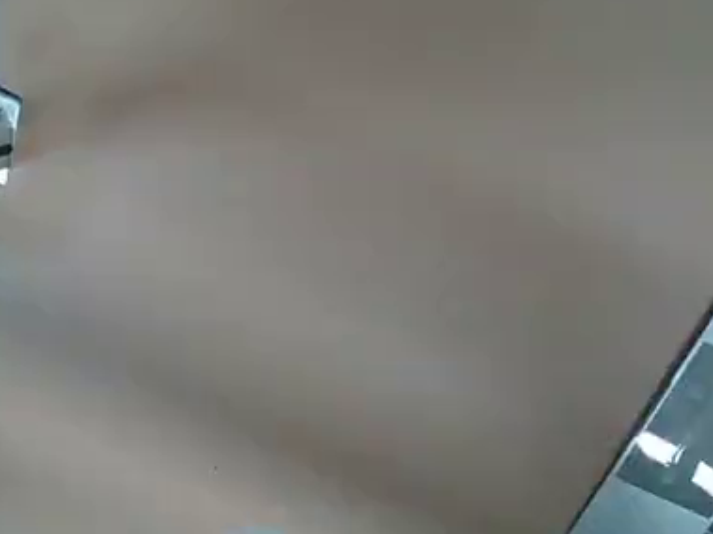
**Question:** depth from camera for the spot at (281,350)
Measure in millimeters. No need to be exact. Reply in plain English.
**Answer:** Along the camera's viewing axis, the spot at (281,350) is 638 mm out.

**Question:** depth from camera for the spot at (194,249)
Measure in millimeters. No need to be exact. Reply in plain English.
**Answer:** Along the camera's viewing axis, the spot at (194,249) is 625 mm out.

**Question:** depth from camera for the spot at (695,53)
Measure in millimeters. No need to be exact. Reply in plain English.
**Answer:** Along the camera's viewing axis, the spot at (695,53) is 494 mm out.

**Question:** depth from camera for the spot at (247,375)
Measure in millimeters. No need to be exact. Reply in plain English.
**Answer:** Along the camera's viewing axis, the spot at (247,375) is 654 mm out.

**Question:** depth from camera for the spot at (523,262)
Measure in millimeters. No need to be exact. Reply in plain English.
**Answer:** Along the camera's viewing axis, the spot at (523,262) is 564 mm out.

